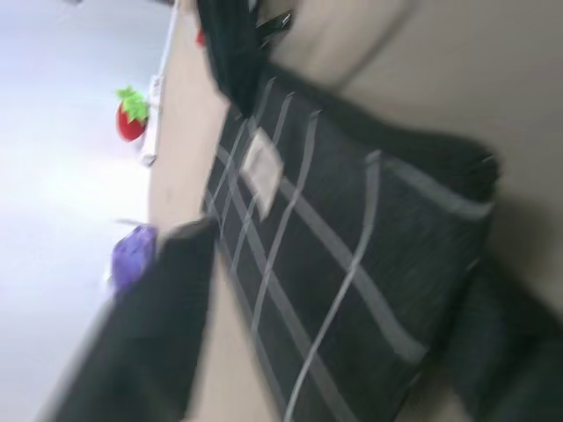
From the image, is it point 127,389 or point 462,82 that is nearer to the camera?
point 127,389

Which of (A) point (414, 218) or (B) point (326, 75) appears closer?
(A) point (414, 218)

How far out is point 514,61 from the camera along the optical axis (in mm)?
75

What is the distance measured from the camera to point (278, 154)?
0.163 m

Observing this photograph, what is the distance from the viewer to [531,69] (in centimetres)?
7.1

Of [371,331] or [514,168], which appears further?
[371,331]

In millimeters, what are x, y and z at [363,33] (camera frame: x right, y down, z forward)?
(30, -66, 125)

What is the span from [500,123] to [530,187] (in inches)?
0.64

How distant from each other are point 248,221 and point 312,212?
2.58 inches

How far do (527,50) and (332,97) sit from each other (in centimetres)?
7.5

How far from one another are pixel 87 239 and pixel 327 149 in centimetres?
66.6

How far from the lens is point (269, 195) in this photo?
6.59 inches

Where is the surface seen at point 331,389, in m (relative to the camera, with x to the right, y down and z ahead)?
(0.017, 0.059, 0.115)

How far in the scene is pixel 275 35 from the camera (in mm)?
205

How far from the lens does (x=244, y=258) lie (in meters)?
0.190

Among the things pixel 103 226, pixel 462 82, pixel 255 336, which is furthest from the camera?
pixel 103 226

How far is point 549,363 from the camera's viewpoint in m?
0.061

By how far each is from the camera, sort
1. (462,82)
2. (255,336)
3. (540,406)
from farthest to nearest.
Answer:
(255,336)
(462,82)
(540,406)

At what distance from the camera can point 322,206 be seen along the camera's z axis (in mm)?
126

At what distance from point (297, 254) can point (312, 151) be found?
41 millimetres

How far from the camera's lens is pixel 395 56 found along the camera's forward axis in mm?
109

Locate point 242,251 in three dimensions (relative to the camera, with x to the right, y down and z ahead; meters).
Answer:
(-0.021, 0.022, 0.195)
